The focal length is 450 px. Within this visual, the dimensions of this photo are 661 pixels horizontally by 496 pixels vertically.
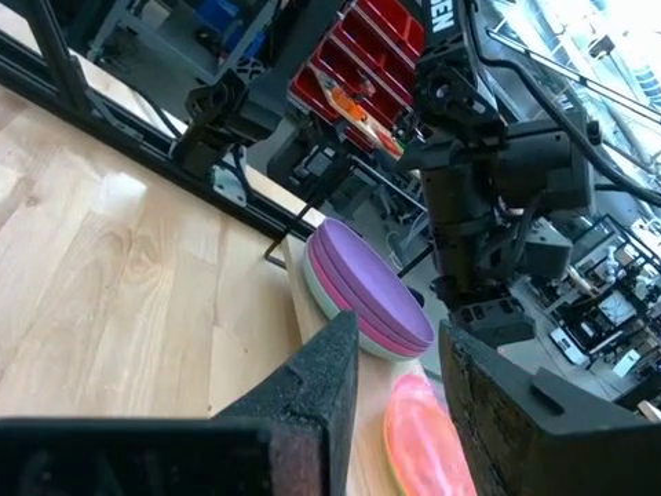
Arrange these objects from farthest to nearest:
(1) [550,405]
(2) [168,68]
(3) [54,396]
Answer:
(2) [168,68] > (3) [54,396] > (1) [550,405]

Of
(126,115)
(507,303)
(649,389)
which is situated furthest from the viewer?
(649,389)

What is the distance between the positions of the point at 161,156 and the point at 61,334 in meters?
0.289

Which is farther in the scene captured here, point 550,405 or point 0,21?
point 0,21

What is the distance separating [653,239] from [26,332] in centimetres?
589.2

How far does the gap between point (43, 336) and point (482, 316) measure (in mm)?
318

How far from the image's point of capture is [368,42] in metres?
3.475

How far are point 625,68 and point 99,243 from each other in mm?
5724

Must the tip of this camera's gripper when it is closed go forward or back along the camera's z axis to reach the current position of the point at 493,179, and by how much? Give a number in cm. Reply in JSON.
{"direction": "forward", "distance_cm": 23.7}

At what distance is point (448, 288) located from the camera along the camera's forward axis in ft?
1.278

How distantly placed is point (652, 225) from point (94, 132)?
5.783 metres

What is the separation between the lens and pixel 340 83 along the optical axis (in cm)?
329.4

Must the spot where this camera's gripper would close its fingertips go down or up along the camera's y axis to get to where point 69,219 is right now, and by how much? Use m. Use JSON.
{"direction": "up", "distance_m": 0.044}

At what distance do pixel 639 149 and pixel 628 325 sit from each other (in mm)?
1956

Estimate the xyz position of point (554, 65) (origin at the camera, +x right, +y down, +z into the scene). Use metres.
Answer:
(2.491, -2.029, 4.832)

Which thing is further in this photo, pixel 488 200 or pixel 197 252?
pixel 197 252

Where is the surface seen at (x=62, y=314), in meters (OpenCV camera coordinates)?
(-0.195, 0.049, 0.331)

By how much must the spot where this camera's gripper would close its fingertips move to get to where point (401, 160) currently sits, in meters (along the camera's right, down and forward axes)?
(0.046, -0.095, 0.274)

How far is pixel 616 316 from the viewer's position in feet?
15.795

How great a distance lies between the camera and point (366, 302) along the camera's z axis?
440 mm

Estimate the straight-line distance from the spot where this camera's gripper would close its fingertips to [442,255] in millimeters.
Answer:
288

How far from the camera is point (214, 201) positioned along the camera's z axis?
58.8cm

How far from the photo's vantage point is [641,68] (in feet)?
14.873

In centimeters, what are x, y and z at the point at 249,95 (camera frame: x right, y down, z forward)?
(-9.0, -17.0, 50.3)

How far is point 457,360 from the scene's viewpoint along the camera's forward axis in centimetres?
8.8

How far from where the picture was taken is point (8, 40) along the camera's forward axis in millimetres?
502

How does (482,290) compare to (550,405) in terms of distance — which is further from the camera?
(482,290)
